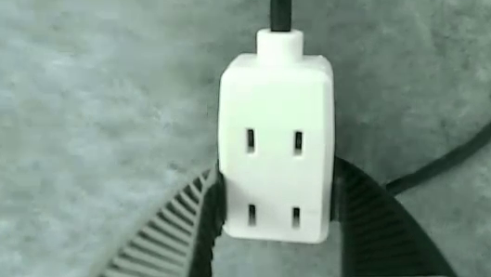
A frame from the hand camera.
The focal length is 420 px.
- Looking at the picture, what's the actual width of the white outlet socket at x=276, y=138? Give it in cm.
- 3.0 cm.
